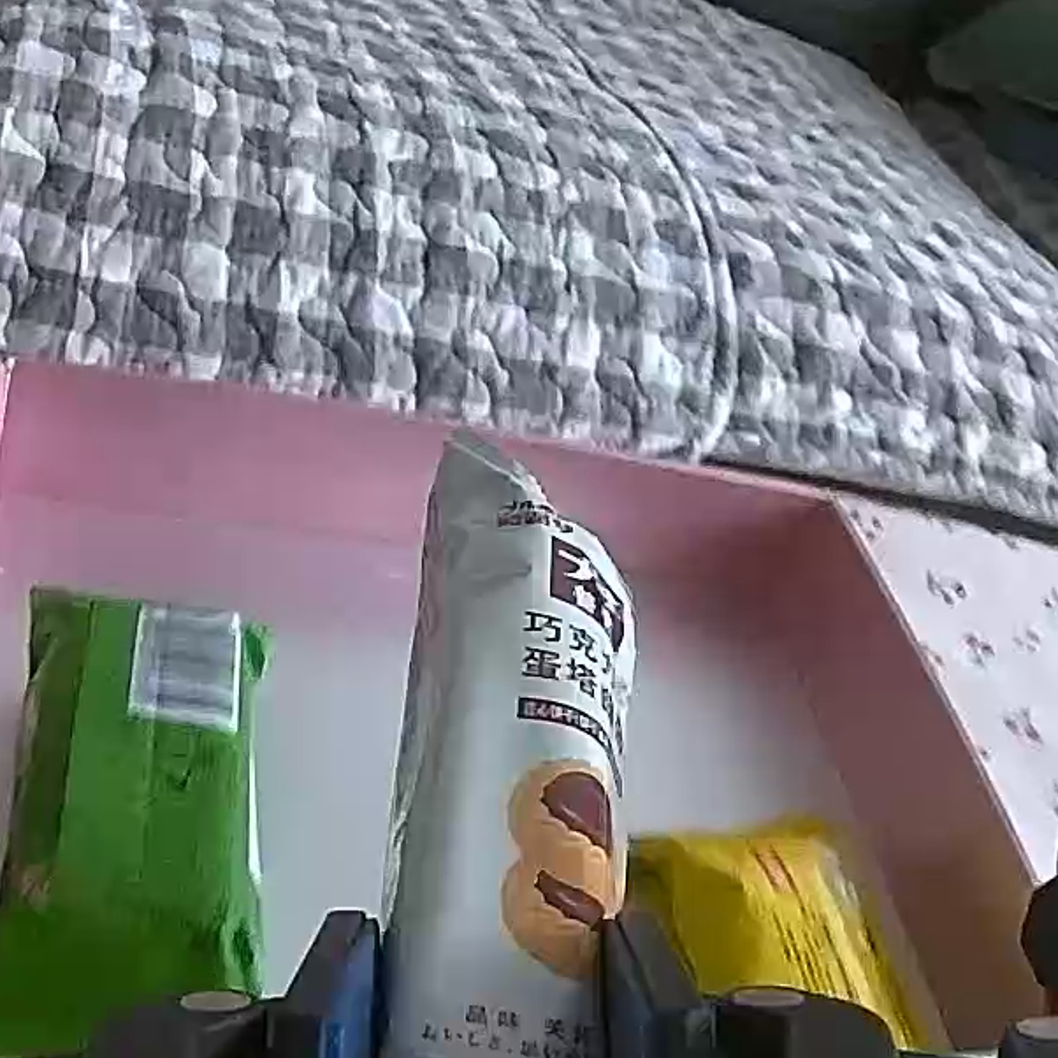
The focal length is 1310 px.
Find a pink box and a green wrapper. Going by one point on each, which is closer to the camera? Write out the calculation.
Pink box: pixel (786, 693), depth ≈ 38.8 cm
Green wrapper: pixel (132, 900), depth ≈ 21.7 cm
Compare the depths: 21.7 < 38.8
Closer: green wrapper
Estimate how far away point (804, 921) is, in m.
0.291
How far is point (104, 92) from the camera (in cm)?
37.8
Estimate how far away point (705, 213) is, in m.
0.465
